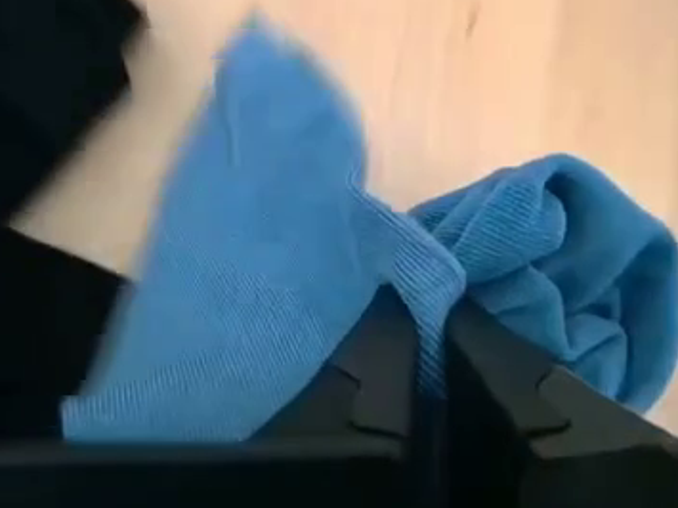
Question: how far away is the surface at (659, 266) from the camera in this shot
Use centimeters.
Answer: 13

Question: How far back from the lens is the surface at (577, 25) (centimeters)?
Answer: 20

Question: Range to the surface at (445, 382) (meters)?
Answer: 0.09

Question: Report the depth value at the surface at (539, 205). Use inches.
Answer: 4

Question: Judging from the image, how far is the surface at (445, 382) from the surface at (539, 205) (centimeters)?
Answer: 4

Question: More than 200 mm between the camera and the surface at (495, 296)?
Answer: nope

